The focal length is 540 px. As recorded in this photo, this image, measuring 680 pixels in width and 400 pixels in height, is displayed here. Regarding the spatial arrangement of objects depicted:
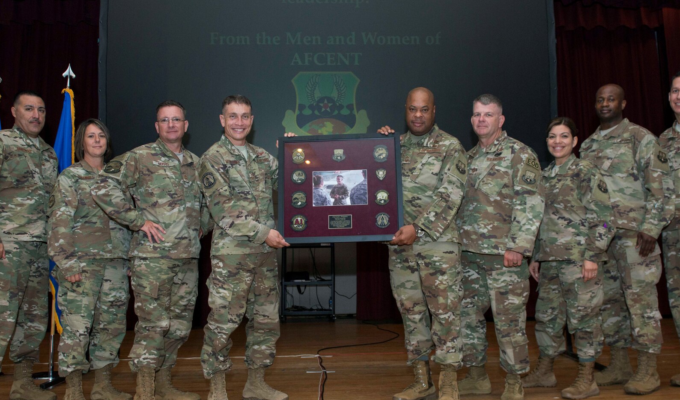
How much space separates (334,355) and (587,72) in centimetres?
467

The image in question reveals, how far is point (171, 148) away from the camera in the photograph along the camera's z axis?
10.7 ft

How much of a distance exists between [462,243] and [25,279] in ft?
8.65

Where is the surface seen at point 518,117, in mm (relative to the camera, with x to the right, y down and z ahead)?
(1453, -676, 4432)

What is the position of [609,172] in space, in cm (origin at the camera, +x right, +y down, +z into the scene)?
(178, -18, 362)

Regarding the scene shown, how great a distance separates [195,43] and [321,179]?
6.26 ft

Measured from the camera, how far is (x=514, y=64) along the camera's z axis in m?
4.46

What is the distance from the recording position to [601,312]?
11.9ft

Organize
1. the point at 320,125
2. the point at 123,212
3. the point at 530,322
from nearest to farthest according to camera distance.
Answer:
1. the point at 123,212
2. the point at 320,125
3. the point at 530,322

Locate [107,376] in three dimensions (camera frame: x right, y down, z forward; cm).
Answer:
(-142, 108, 332)

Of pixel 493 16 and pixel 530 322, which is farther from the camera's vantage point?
pixel 530 322

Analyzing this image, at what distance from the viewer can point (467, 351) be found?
3.35 m

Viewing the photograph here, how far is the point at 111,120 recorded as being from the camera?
420 cm

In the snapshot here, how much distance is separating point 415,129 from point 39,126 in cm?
243

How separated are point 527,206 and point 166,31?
3.05 metres

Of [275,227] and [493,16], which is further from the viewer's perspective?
[493,16]

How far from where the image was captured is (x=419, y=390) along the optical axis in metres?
3.22

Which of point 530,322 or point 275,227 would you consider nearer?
point 275,227

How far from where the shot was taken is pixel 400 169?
313cm

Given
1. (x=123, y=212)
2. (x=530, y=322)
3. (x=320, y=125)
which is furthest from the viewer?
(x=530, y=322)

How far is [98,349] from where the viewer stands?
325 centimetres

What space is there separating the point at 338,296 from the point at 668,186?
459cm

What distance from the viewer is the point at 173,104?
3.22 metres
